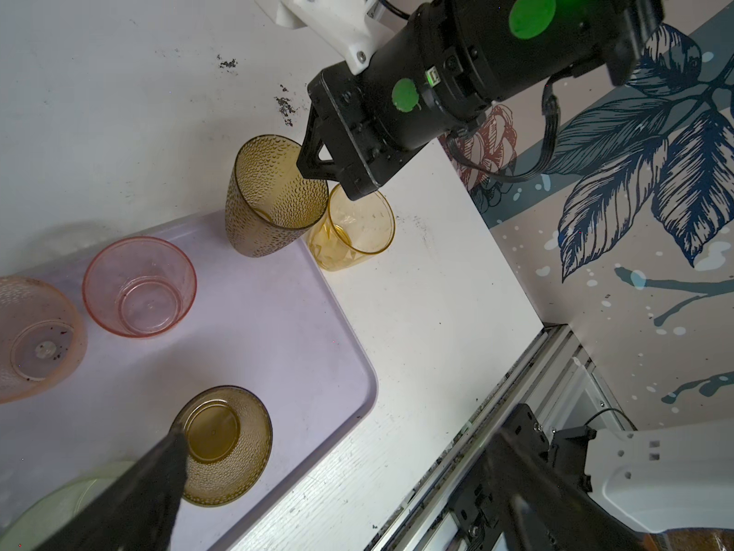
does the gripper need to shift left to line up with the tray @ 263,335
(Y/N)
Y
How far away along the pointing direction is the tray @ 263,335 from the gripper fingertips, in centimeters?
21.1 cm
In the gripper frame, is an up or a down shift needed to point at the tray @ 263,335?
down
